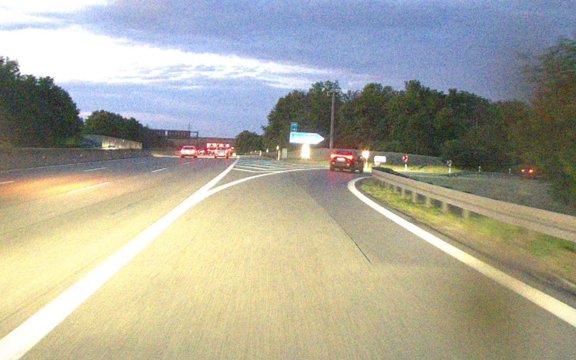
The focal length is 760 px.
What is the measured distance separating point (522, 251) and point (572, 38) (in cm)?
1171

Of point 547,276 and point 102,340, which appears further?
point 547,276

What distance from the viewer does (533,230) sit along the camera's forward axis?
39.1 ft

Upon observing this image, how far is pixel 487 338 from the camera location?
6.10 metres

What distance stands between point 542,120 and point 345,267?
1686 cm

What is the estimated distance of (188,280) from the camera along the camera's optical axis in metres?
8.49

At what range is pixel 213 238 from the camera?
12.1 m

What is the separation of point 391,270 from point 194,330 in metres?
3.78

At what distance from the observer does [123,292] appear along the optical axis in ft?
25.0

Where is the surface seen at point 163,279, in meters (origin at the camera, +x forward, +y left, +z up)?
(8.55, 1.40, -1.06)

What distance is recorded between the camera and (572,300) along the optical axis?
301 inches

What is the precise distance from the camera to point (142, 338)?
6059 millimetres

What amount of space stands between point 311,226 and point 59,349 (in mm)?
8952

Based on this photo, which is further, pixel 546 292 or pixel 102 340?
pixel 546 292

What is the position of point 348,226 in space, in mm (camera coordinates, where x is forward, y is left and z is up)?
(14372, -1155, -841)

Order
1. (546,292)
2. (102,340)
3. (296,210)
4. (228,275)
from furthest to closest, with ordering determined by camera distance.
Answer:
(296,210), (228,275), (546,292), (102,340)

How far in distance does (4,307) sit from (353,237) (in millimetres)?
6728

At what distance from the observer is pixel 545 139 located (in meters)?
27.8

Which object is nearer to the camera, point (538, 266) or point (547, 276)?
point (547, 276)

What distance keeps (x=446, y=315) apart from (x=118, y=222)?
29.3 feet

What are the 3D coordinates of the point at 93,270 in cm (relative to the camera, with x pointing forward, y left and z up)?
(891, 227, -101)

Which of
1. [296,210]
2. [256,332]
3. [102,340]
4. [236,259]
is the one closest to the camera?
[102,340]

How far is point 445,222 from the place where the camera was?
52.1 ft
